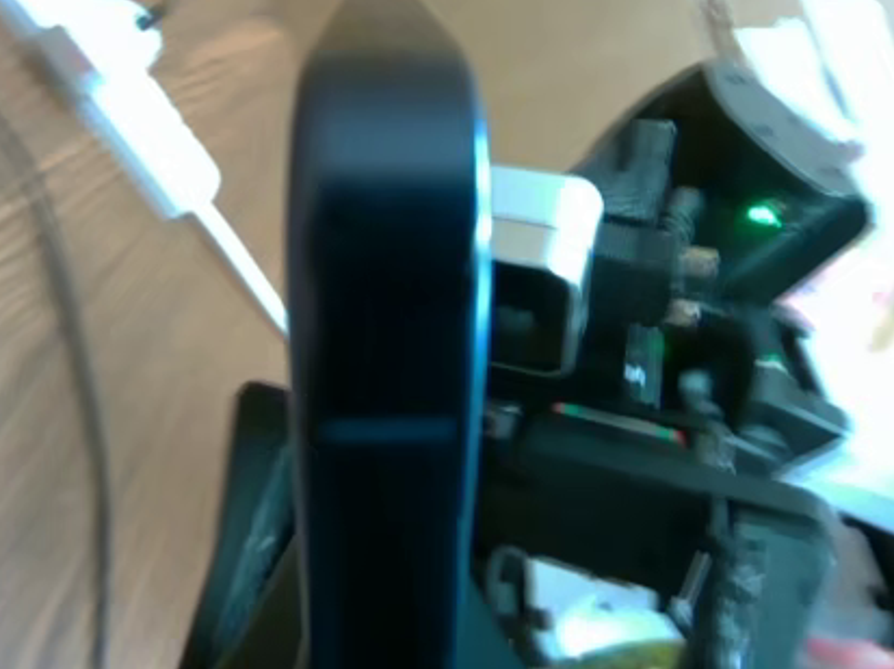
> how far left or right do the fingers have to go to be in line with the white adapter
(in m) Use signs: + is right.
-0.191
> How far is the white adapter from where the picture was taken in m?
0.441
